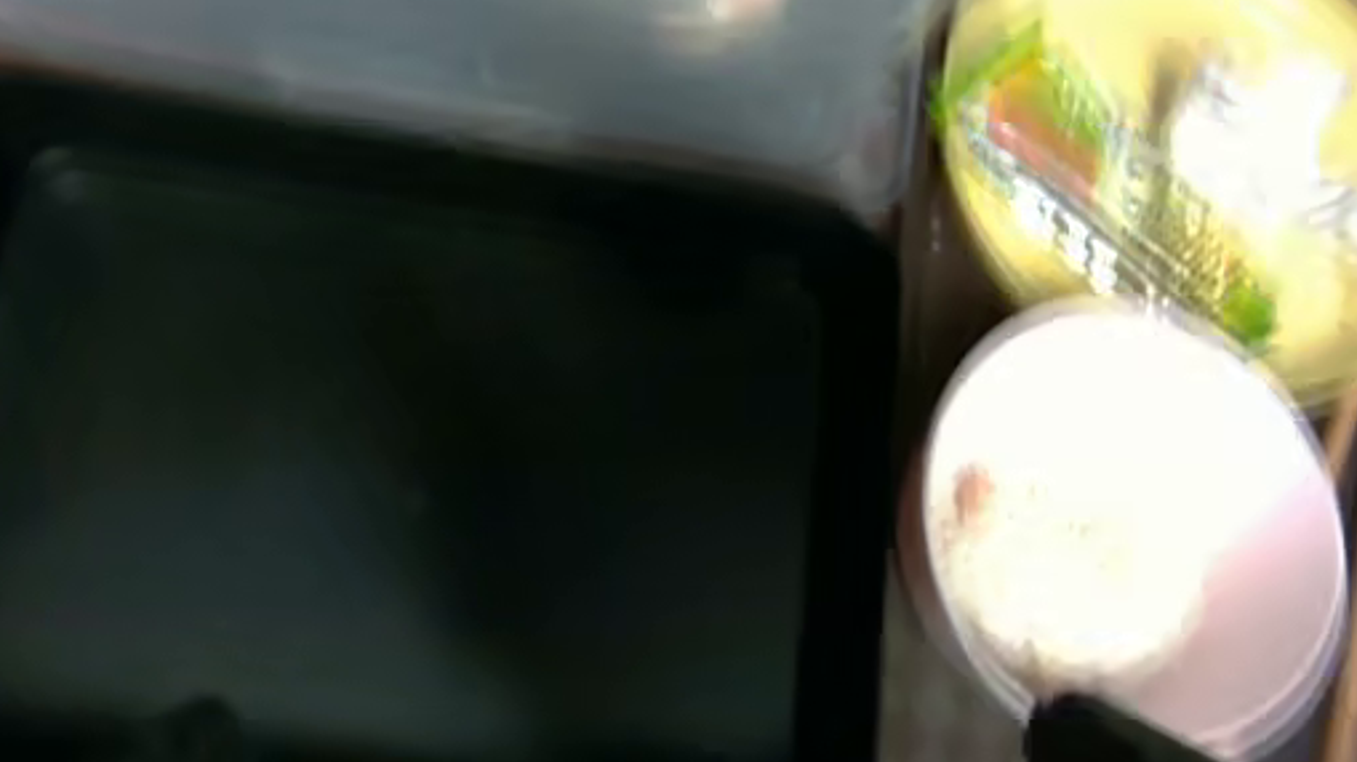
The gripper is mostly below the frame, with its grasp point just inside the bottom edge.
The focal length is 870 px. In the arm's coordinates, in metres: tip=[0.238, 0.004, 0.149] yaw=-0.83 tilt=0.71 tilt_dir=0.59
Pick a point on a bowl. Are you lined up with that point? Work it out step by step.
Bowl: pixel (1134, 528)
Spot straight below the gripper: (554, 684)
Offset right in the picture ≈ 0.182 m
Offset up in the picture ≈ 0.049 m
Picture right, in the arm's axes = (cos(yaw), sin(yaw)) = (cos(-0.83), sin(-0.83)) = (0.675, -0.738)
Picture up, in the arm's axes = (-sin(yaw), cos(yaw)) = (0.738, 0.675)
Move = offset right · picture right + offset up · picture up = 0.182 · (0.675, -0.738) + 0.049 · (0.738, 0.675) = (0.159, -0.101) m
Target = tip + move = (0.238, 0.004) + (0.159, -0.101) = (0.397, -0.097) m
Length of the move = √(0.159² + (-0.101)²) = 0.188 m
Lined up (within 0.02 m)? 0.188 ≥ 0.02, so no
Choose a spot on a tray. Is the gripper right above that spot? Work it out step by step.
Tray: pixel (387, 456)
Spot straight below the gripper: (554, 684)
Offset right in the picture ≈ -0.052 m
Offset up in the picture ≈ 0.064 m
Picture right, in the arm's axes = (cos(yaw), sin(yaw)) = (cos(-0.83), sin(-0.83)) = (0.675, -0.738)
Picture up, in the arm's axes = (-sin(yaw), cos(yaw)) = (0.738, 0.675)
Move = offset right · picture right + offset up · picture up = -0.052 · (0.675, -0.738) + 0.064 · (0.738, 0.675) = (0.012, 0.082) m
Target = tip + move = (0.238, 0.004) + (0.012, 0.082) = (0.250, 0.086) m
Length of the move = √(0.012² + 0.082²) = 0.083 m
Lined up (within 0.02 m)? 0.083 ≥ 0.02, so no
